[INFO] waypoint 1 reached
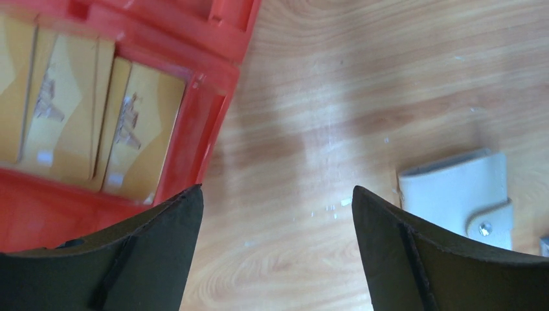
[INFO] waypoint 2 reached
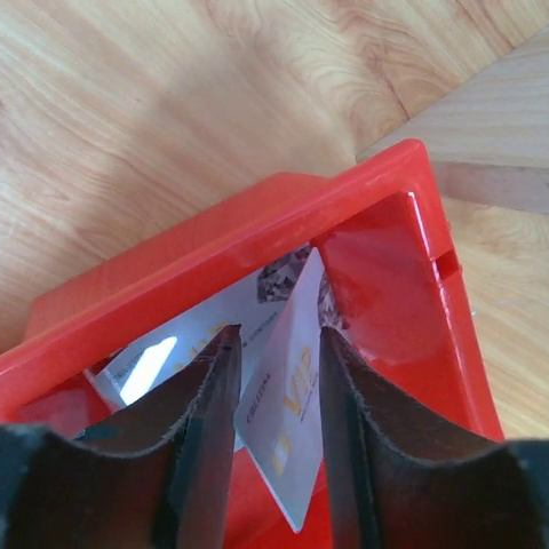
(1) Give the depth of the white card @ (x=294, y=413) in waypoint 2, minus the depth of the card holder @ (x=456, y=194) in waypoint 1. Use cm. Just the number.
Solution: -4.5
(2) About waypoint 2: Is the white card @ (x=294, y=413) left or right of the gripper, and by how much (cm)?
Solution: 0.5 right
